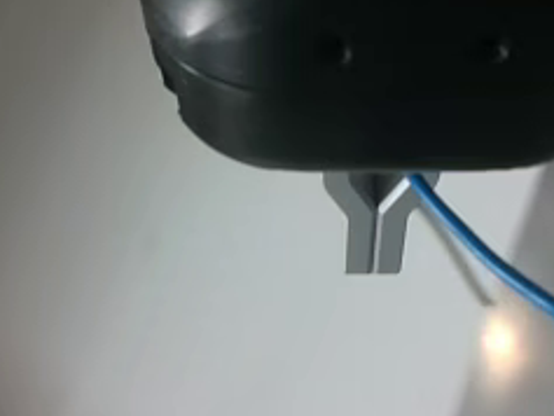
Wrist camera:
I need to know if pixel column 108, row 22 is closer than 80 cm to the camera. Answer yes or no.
No.
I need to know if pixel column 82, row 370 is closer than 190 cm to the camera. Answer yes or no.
Yes.
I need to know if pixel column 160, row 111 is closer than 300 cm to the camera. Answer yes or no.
Yes.
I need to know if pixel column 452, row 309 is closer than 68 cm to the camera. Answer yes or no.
No.
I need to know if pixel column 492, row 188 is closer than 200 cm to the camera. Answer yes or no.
Yes.
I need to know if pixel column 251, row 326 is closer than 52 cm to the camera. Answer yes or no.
No.
